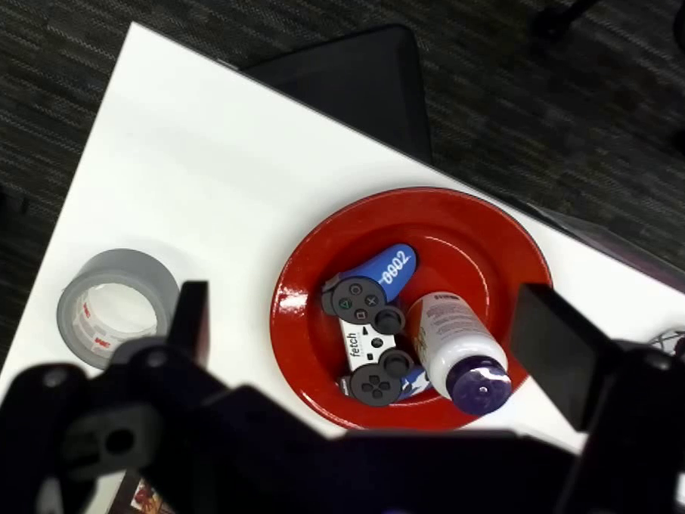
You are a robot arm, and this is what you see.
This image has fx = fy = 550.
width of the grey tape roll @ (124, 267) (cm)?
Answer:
10.9 cm
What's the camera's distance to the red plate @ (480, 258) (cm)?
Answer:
51.9 cm
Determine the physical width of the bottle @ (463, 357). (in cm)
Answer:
6.3 cm
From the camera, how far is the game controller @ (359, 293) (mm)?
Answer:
483 mm
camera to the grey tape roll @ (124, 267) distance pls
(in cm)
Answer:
48.9 cm
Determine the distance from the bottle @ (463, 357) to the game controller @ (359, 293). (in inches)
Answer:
3.9 in
